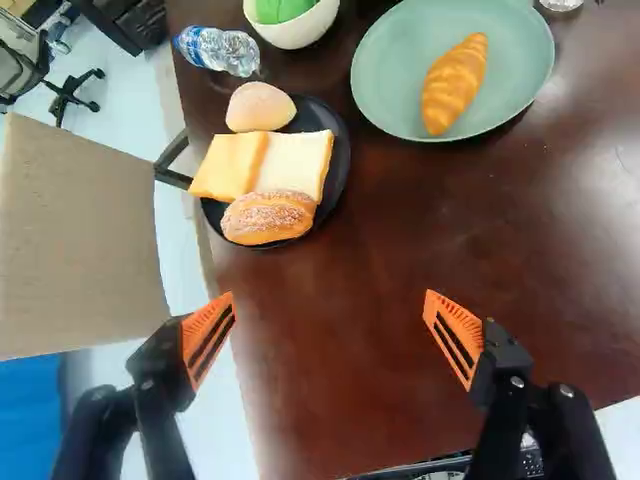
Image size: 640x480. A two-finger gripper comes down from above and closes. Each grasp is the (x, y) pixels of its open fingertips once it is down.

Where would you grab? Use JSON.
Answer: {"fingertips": [[418, 83], [486, 89]]}

